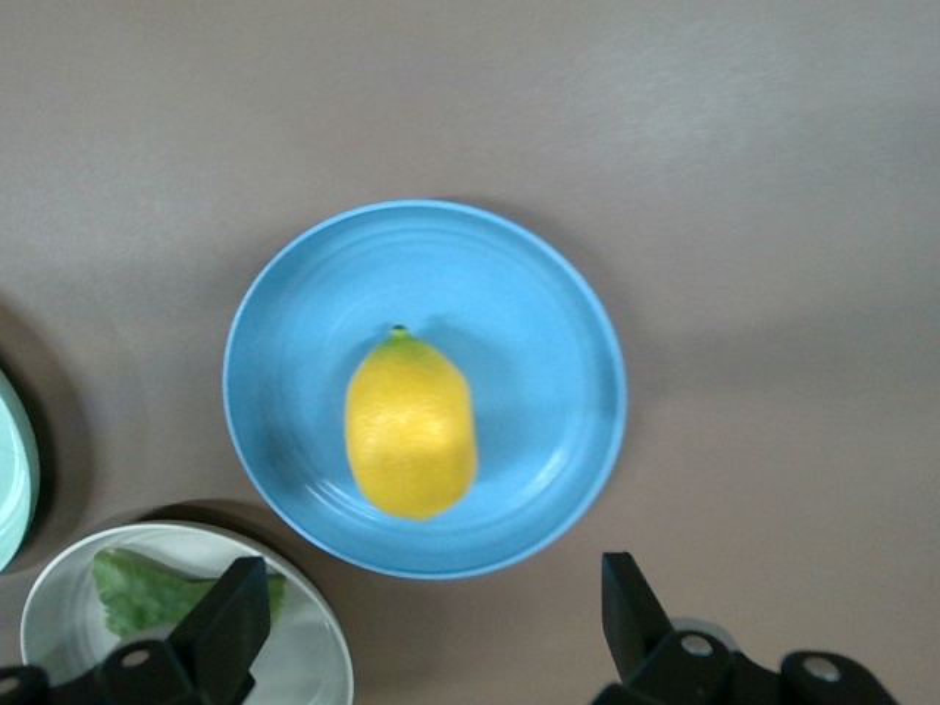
> Which is smaller in the real world: the blue plate at (456, 272) or the lemon at (409, 410)?
[A] the blue plate
[B] the lemon
[B]
> Where the lemon at (409, 410) currently is, that's where the blue plate at (456, 272) should go; what's the move in the camera's left/right, up/down and forward/back directions?
[A] 2 cm left; 6 cm down; 4 cm back
[B] 2 cm left; 6 cm up; 4 cm back
[A]
> left or right: which way should the wrinkled green lettuce leaf at (144, 595) move to be centred horizontally in the shot?
[A] left
[B] right
[B]
> In the wrist camera image, which vertical direction is the lemon at (409, 410) from the wrinkled green lettuce leaf at (144, 595)? Select down or up.
[A] up
[B] down
[A]
